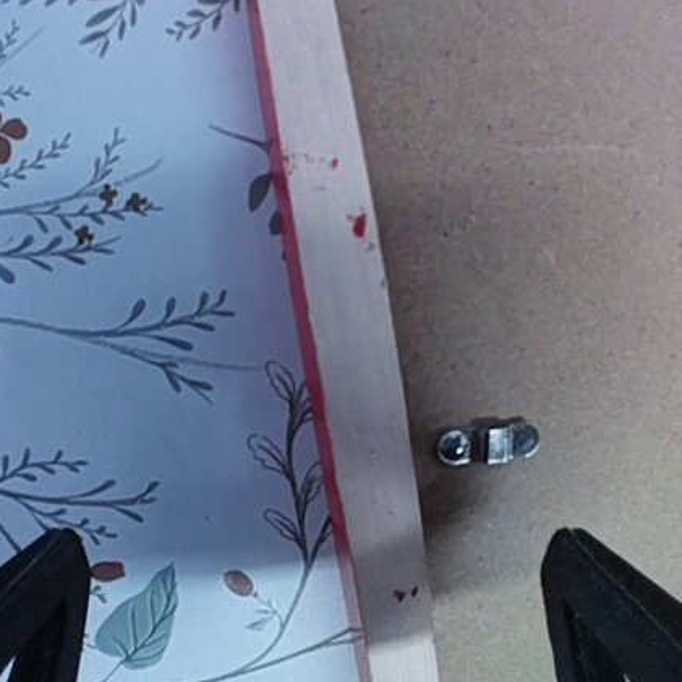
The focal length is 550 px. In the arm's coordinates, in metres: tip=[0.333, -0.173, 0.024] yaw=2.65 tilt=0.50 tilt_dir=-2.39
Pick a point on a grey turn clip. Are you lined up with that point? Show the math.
Grey turn clip: pixel (493, 441)
Spot straight below the gripper: (298, 520)
Gap right in the image ≈ 0.041 m
Gap up in the image ≈ 0.019 m
Image right, in the arm's axes = (cos(yaw), sin(yaw)) = (cos(2.65), sin(2.65)) = (-0.882, 0.472)
Image up, in the arm's axes = (-sin(yaw), cos(yaw)) = (-0.472, -0.882)
Move = gap right × image right + gap up × image up = 0.041 × (-0.882, 0.472) + 0.019 × (-0.472, -0.882) = (-0.045, 0.003) m
Target = tip + move = (0.333, -0.173) + (-0.045, 0.003) = (0.288, -0.170) m
Length of the move = √((-0.045)² + 0.003²) = 0.045 m
Lined up (within 0.02 m)? 0.045 ≥ 0.02, so no
